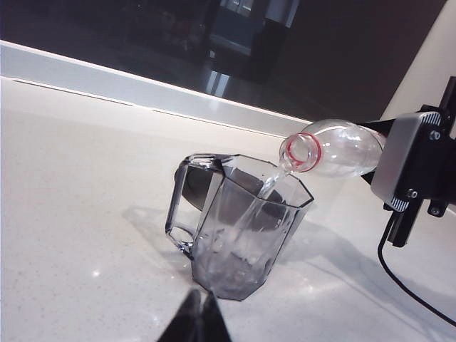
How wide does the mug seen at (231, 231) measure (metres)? Something like 0.102 m.
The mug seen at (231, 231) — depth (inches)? I'd say 9.6 in.
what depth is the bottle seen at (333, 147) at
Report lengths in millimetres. Depth: 277 mm.
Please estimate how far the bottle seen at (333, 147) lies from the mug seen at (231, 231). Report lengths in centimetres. 11.4 cm
